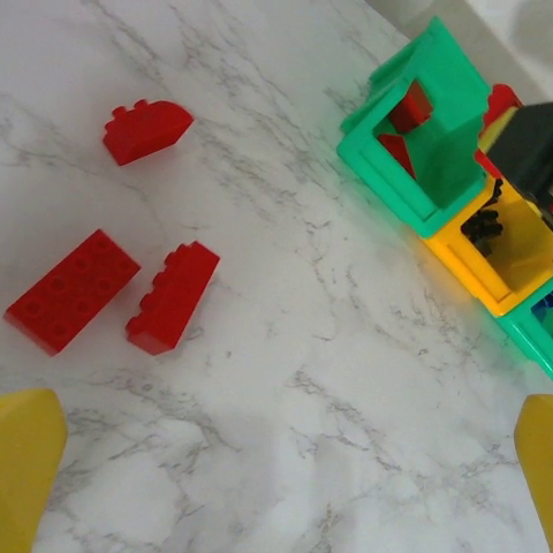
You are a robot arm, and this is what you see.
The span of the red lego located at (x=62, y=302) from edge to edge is 3.0 cm.
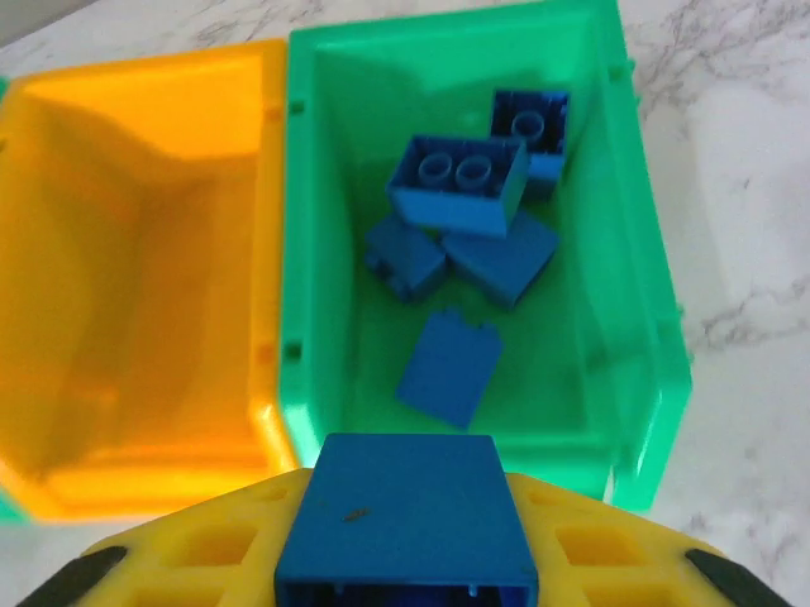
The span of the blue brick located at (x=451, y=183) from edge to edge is 3.6 cm.
